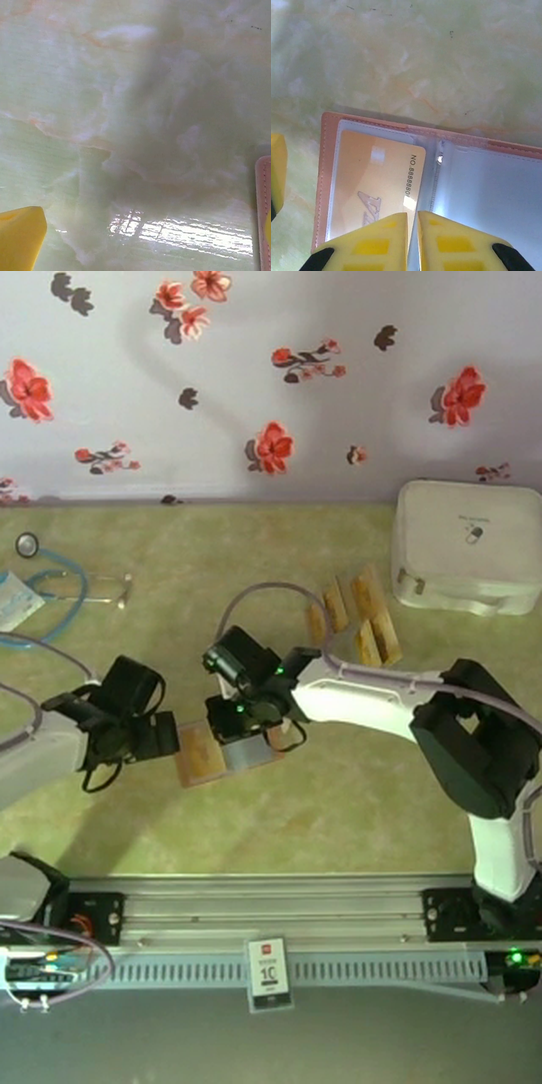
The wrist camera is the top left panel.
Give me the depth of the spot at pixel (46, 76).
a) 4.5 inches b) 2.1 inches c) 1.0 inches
a) 4.5 inches
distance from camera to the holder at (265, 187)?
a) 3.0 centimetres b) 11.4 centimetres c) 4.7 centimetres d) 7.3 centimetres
b) 11.4 centimetres
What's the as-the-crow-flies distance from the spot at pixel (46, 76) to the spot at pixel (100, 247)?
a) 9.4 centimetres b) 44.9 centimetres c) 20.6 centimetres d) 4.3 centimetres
a) 9.4 centimetres
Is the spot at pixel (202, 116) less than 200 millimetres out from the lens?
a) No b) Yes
b) Yes
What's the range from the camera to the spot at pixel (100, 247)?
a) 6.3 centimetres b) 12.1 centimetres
b) 12.1 centimetres
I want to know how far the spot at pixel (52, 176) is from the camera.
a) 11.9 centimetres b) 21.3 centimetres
a) 11.9 centimetres
